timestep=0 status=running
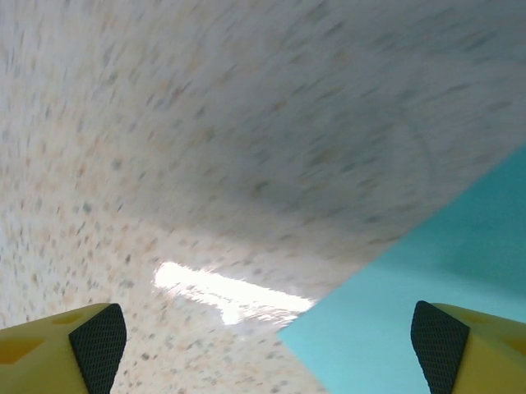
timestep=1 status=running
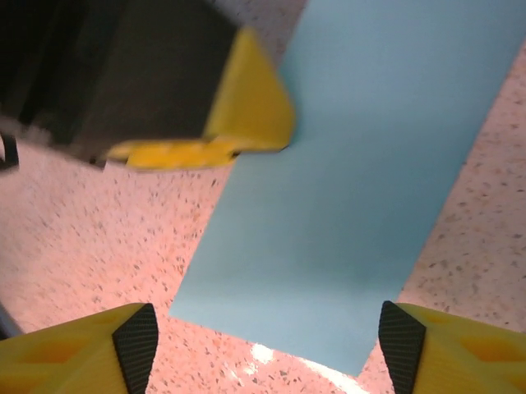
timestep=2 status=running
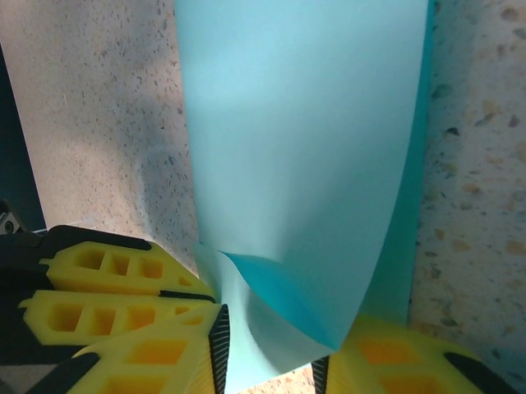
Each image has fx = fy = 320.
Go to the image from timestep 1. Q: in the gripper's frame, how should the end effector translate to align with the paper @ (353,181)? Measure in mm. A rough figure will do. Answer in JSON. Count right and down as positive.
{"right_mm": 44, "down_mm": -8}
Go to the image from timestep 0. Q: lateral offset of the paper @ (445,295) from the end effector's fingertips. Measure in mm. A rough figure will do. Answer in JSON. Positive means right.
{"right_mm": 63}
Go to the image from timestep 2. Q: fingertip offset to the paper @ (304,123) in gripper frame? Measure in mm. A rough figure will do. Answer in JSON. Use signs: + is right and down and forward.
{"right_mm": 9, "down_mm": -52, "forward_mm": 19}
